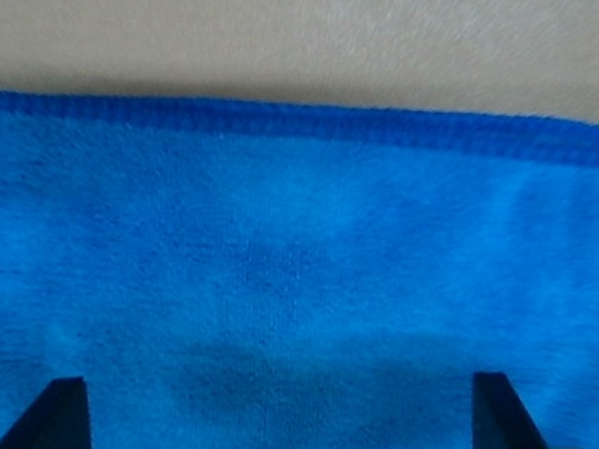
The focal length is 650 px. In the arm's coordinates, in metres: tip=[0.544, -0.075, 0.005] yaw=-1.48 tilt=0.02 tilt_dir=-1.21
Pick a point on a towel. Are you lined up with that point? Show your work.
Towel: at (276, 286)
Going straight down, the gripper lands at: (281, 384)
Error right in the image ~ -0.001 m
Error up in the image ~ 0.026 m
Image right, in the arm's axes = (cos(yaw), sin(yaw)) = (cos(-1.48), sin(-1.48)) = (0.091, -0.996)
Image up, in the arm's axes = (-sin(yaw), cos(yaw)) = (0.996, 0.091)
Move = error right * image right + error up * image up = -0.001 * (0.091, -0.996) + 0.026 * (0.996, 0.091) = (0.026, 0.003) m
Target = tip + move = (0.544, -0.075) + (0.026, 0.003) = (0.570, -0.072) m
Length of the move = sqrt(0.026**2 + 0.003**2) = 0.026 m
Lined up (within 0.02 m)? 0.026 >= 0.02, so no
